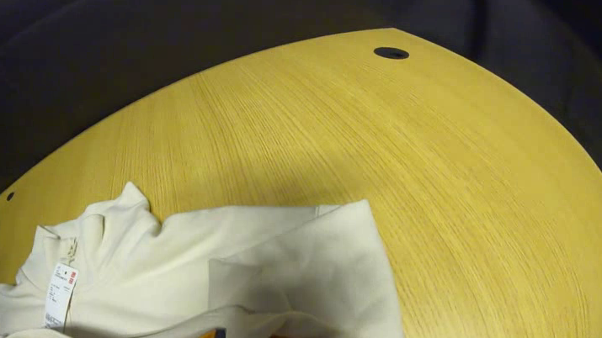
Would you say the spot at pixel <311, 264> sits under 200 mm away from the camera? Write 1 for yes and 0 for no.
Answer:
1
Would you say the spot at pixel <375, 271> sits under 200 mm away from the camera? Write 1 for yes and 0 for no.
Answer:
1
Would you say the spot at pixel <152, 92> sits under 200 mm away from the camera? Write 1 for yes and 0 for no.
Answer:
0
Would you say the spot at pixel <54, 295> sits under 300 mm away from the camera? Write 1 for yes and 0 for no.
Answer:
1
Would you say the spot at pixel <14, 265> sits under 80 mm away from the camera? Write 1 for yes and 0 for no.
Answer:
0
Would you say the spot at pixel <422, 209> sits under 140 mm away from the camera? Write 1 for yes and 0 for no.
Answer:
0
